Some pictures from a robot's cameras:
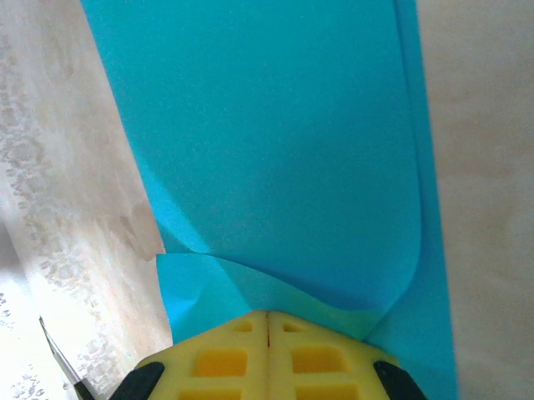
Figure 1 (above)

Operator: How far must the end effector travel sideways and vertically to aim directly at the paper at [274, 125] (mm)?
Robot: Shift 1mm to the right and 57mm up.
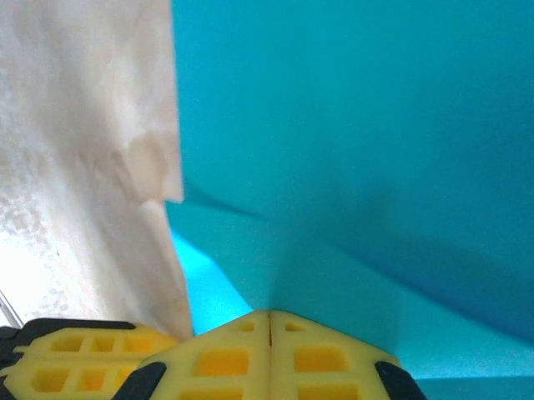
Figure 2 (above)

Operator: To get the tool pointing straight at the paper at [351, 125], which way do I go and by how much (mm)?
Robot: Go 15mm to the right and 59mm up.
